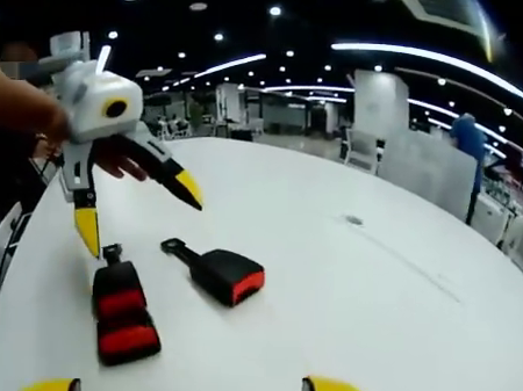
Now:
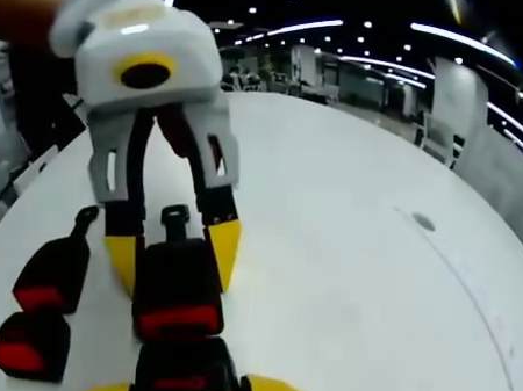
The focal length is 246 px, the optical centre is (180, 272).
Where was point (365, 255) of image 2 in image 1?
[316, 248]
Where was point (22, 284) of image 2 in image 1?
[103, 294]
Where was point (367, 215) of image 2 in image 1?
[311, 224]
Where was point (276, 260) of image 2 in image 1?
[263, 260]
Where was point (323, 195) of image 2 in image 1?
[277, 217]
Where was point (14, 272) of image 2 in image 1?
[57, 300]
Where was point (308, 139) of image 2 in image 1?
[252, 178]
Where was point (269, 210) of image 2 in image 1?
[245, 233]
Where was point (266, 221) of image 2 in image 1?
[247, 239]
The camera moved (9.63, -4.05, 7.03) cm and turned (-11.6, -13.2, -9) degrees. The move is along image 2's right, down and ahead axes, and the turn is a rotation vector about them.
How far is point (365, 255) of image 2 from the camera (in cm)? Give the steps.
In image 1: (316, 248)
Lens distortion: too large to triangulate
Depth ≈ 17.7 cm
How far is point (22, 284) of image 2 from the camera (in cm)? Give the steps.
In image 1: (103, 294)
Lens distortion: too large to triangulate
Depth ≈ 15.0 cm
